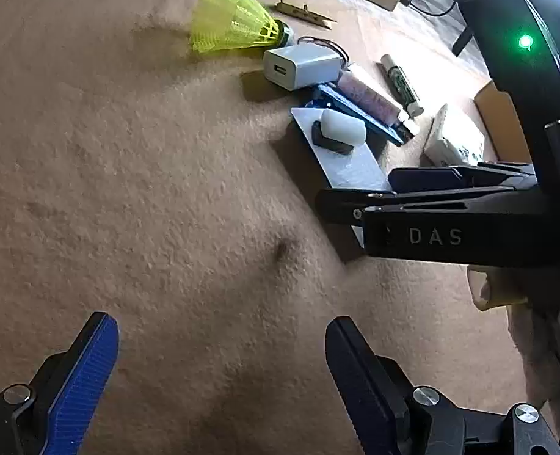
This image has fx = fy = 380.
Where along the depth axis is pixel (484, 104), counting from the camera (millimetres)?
396 millimetres
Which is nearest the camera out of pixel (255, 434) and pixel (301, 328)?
pixel (255, 434)
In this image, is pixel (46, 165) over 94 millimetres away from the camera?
yes
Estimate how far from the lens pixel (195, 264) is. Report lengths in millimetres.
186 millimetres
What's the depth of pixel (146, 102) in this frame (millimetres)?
211 millimetres
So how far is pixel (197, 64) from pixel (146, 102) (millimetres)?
55 millimetres
